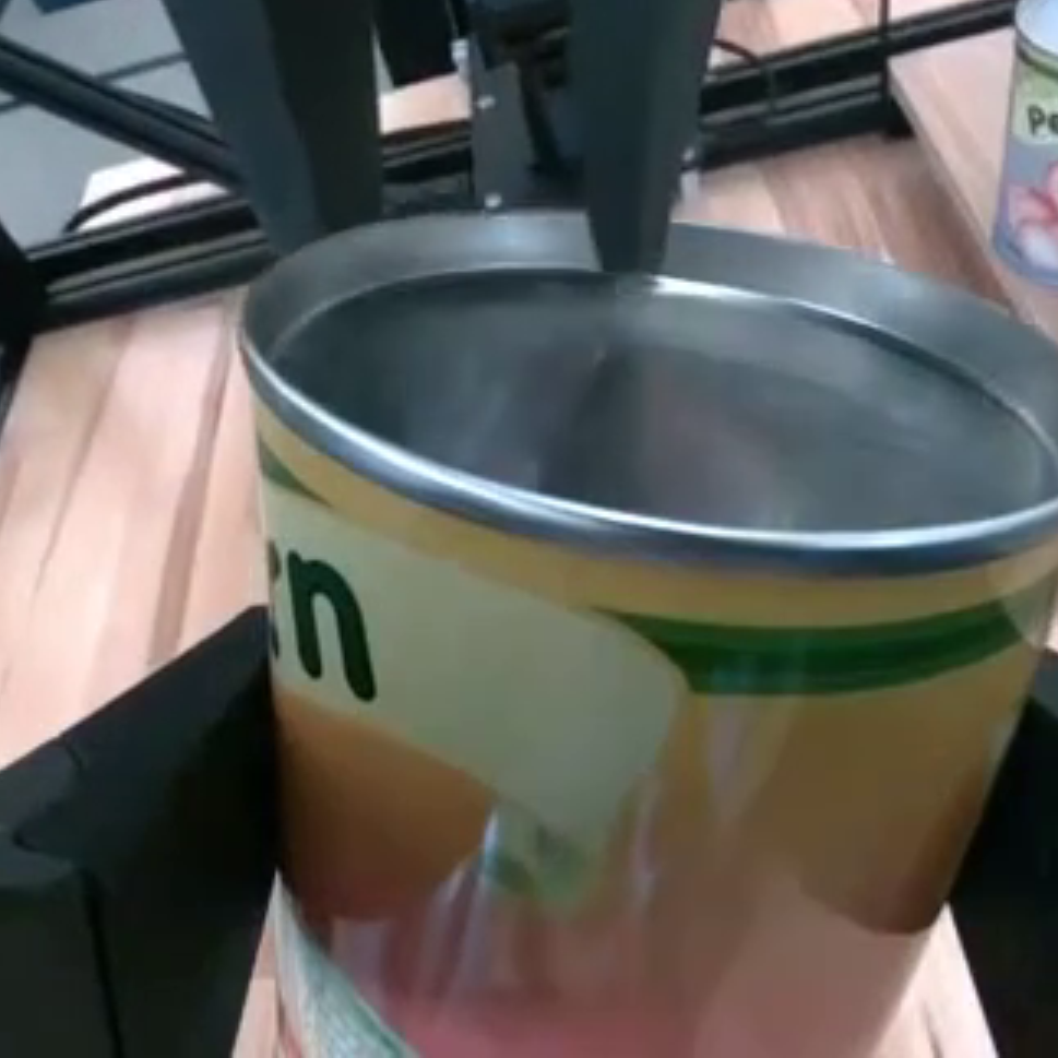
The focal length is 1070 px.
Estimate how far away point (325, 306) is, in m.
0.09
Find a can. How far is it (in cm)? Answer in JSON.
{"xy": [666, 597], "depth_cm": 6.1}
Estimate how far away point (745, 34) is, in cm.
67.6
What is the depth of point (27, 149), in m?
2.23
